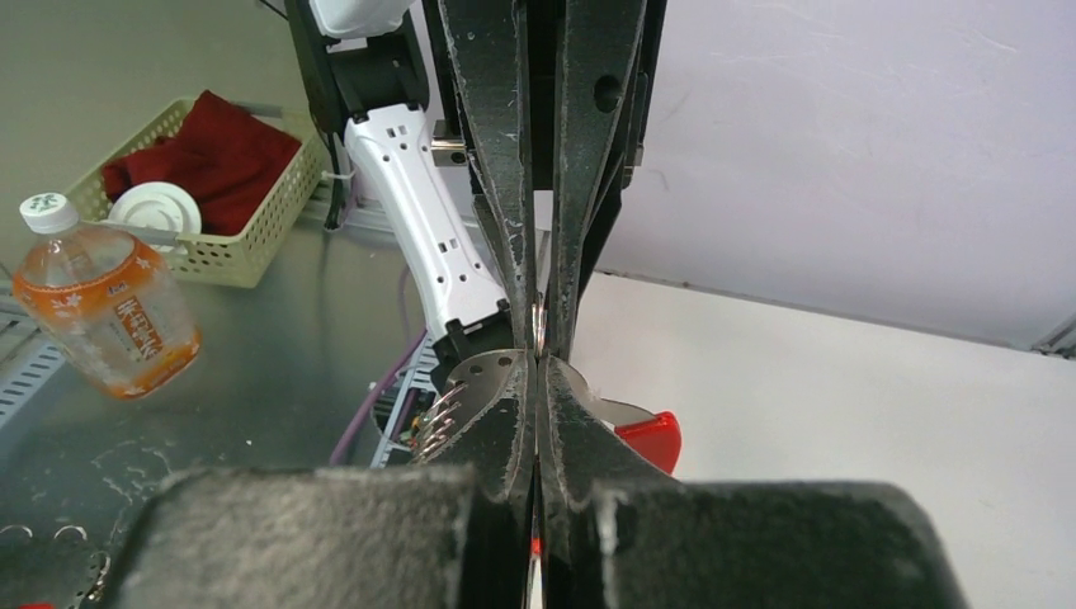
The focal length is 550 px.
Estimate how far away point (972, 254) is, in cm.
69.4
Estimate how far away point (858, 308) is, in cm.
78.7
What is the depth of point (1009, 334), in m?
0.778
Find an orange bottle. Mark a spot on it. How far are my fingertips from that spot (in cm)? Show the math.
Where the fingertips would meet: at (536, 366), depth ≈ 14.9 cm
Orange bottle: at (95, 288), depth ≈ 43.4 cm
Ahead = object depth − fingertip depth = 43.4 − 14.9 = 28.5 cm
Right of the fingertips ≈ -35.7 cm
Down from the fingertips ≈ -3.0 cm
Distance = √(ahead² + right² + down²) = √(28.5² + (-35.7)² + (-3.0)²) = 45.8 cm
